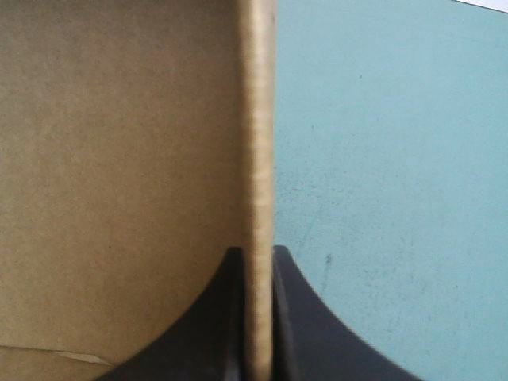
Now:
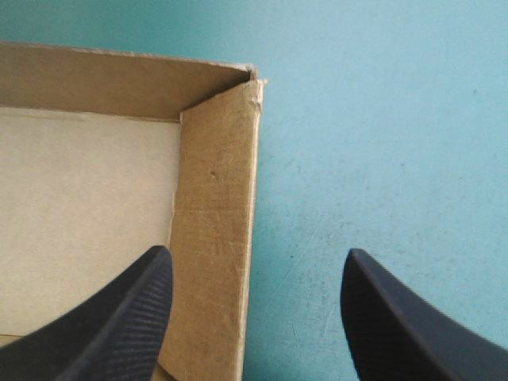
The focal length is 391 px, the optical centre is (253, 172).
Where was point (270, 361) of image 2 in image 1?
hidden
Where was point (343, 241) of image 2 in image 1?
[275, 179]
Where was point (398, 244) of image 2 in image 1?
[315, 180]
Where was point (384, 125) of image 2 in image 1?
[303, 95]
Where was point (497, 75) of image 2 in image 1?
[382, 60]
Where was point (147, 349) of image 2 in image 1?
on the gripper
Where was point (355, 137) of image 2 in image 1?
[282, 104]
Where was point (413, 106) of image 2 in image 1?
[323, 82]
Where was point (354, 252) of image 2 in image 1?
on the gripper
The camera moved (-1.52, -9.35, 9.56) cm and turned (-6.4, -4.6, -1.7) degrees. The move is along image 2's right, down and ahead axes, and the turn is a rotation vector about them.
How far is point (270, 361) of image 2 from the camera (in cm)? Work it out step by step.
Same point in image 1: hidden, so can't triangulate
Estimated depth ≈ 30.6 cm
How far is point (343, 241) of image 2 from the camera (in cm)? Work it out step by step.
Same point in image 1: (275, 179)
Lens distortion: small
Without the rotation = (275, 179) rotated by (6.4, 4.6, 1.7) degrees = (307, 136)
Shift in y = 136 − 241 = -105 px
Pixels from centre = 136 − 172 = -36 px
Depth = (focal length × move down − pixels from centre × move ahead) ÷ shift = (391 × (-9.35) − (-36) × 9.56) ÷ (-105) = (-3655.85 − (-344.16)) ÷ (-105) = -3311.69 ÷ (-105) = 31.5 cm
